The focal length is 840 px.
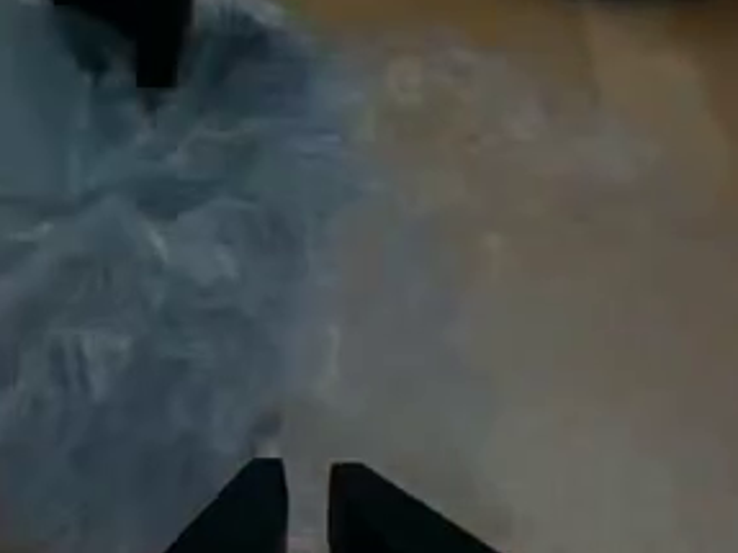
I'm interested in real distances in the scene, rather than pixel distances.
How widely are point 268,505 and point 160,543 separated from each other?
0.111 m

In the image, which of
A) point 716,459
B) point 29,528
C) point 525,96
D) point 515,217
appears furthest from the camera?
point 525,96

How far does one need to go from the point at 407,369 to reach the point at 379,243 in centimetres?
5.7

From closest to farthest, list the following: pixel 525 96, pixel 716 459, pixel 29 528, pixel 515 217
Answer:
1. pixel 29 528
2. pixel 716 459
3. pixel 515 217
4. pixel 525 96

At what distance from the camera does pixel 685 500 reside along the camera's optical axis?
213mm

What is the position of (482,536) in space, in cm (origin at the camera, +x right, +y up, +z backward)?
(2.6, -6.1, -19.8)

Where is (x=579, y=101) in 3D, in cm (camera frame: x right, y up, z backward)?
(8.3, 7.0, -36.5)

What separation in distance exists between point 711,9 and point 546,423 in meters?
0.297

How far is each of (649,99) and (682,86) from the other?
20 mm

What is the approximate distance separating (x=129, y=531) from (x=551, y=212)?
0.603 feet

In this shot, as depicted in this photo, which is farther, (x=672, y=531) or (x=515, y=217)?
(x=515, y=217)

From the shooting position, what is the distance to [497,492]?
0.686 ft

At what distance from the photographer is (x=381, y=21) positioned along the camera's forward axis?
414 millimetres

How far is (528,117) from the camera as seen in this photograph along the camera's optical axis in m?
0.353

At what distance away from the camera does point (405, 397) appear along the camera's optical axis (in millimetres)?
230

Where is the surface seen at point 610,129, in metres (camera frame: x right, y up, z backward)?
(0.091, 0.056, -0.348)

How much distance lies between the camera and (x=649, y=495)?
21.4cm

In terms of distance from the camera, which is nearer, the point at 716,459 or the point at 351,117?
the point at 716,459

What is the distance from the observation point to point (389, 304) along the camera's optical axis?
25.9 cm

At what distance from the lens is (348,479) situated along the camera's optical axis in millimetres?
99

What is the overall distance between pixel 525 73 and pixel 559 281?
0.453ft

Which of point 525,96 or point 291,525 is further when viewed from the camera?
point 525,96

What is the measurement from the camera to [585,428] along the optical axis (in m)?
0.228
